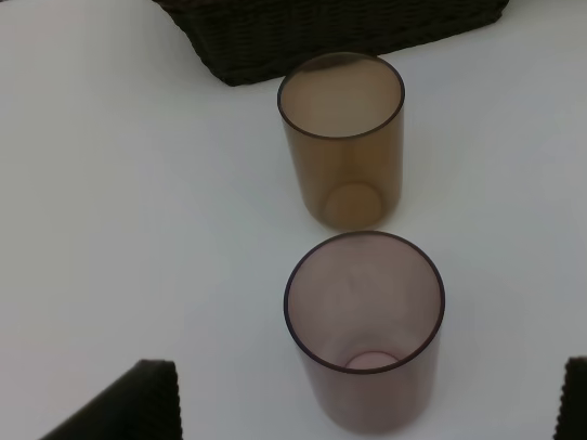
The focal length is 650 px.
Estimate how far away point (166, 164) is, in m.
0.460
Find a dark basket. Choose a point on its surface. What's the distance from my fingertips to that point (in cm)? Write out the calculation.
Where the fingertips would meet: pixel (370, 380), depth ≈ 12.4 cm
Dark basket: pixel (326, 11), depth ≈ 46.4 cm
Forward = object depth − fingertip depth = 46.4 − 12.4 = 34.0 cm
Right of the fingertips ≈ -2.2 cm
Down from the fingertips ≈ -17.7 cm
Distance = √(forward² + right² + down²) = √(34.0² + (-2.2)² + (-17.7)²) = 38.4 cm
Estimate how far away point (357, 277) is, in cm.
32.4
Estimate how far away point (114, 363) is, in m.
0.373
